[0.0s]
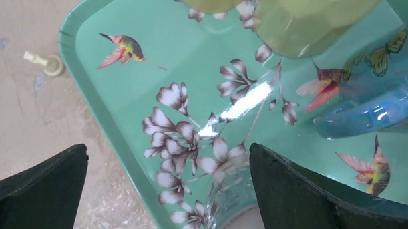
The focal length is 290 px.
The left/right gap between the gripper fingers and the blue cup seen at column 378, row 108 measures 5.2 inches to the right.
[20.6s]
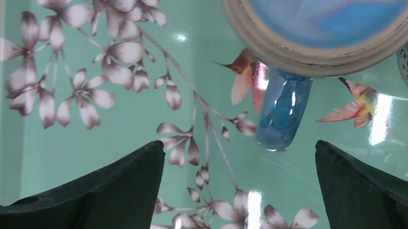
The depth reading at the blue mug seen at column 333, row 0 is 4.1 inches.
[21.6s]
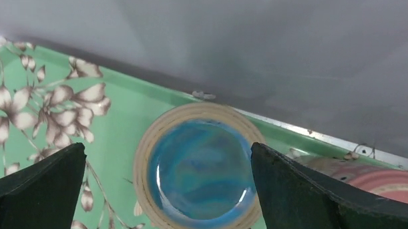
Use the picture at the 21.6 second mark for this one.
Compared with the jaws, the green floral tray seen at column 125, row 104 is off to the left.
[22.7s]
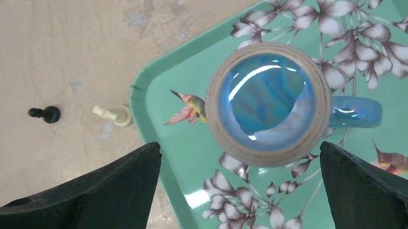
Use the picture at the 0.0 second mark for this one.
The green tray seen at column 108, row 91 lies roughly 7.2 inches from the fingertips.
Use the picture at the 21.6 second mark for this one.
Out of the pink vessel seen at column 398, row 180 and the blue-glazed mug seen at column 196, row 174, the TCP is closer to the blue-glazed mug.
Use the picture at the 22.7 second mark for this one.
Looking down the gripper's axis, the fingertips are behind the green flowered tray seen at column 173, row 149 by 4.1 inches.
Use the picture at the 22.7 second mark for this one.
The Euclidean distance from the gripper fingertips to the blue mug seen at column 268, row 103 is 2.0 inches.
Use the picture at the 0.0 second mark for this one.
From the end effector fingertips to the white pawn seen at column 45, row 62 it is 8.1 inches.
